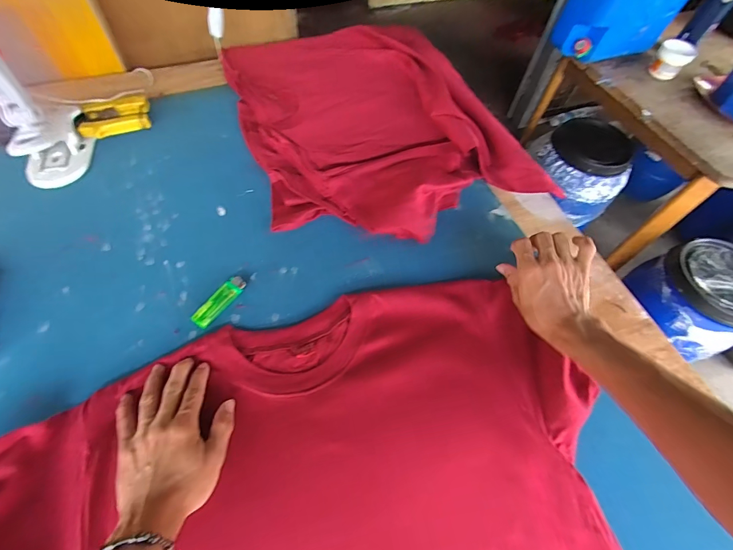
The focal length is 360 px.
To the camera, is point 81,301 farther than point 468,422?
Yes

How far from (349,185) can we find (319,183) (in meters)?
0.046

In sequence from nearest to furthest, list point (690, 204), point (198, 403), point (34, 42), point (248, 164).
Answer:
1. point (198, 403)
2. point (248, 164)
3. point (34, 42)
4. point (690, 204)

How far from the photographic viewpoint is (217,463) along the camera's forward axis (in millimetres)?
367

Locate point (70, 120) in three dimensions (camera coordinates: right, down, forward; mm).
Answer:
(-466, -242, 566)

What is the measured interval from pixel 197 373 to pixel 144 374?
6.4 centimetres

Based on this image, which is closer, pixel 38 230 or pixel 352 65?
pixel 38 230

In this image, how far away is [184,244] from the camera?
519mm

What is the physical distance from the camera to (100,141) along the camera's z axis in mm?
600

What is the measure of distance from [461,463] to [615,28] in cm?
115.9

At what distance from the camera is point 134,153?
595mm

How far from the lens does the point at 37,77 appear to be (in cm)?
69.4

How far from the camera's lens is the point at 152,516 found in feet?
1.051

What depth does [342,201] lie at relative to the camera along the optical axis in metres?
0.545

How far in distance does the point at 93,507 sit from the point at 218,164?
1.573 ft

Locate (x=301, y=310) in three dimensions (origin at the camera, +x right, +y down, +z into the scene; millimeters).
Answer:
(-87, 48, 483)

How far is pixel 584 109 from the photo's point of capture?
4.896 feet

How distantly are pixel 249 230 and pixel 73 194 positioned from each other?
0.282m

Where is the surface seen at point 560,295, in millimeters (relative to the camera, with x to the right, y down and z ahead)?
(221, 24, 409)

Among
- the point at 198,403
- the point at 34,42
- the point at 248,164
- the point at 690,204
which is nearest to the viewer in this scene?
the point at 198,403

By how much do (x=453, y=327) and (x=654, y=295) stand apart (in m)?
0.907

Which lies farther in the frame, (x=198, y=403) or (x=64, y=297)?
(x=64, y=297)

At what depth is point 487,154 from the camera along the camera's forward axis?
0.596 m
